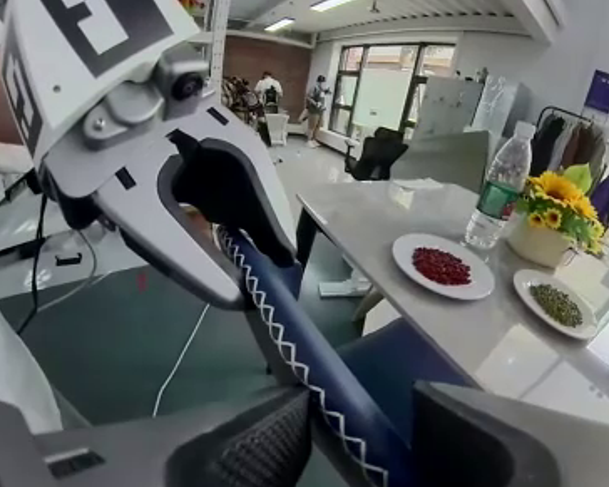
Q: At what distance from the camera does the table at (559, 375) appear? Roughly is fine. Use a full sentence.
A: Relative to the camera, the table at (559, 375) sits at a depth of 160 mm.
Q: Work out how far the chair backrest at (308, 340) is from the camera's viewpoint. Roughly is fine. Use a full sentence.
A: Relative to the camera, the chair backrest at (308, 340) sits at a depth of 116 mm.
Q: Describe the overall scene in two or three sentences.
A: A robotic gripper is in the foreground of a bright indoor room, beside a table holding two plates of small items, a plastic bottle and a pot of yellow flowers. Behind it are a black office chair, windows, a rack of hanging clothes and a couple of people in the distance.
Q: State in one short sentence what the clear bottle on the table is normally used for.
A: It is normally used for holding drinking water.
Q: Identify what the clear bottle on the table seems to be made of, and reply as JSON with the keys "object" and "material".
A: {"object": "bottle", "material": "plastic"}
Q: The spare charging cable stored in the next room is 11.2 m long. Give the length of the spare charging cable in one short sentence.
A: The spare charging cable is 11.2 m long.
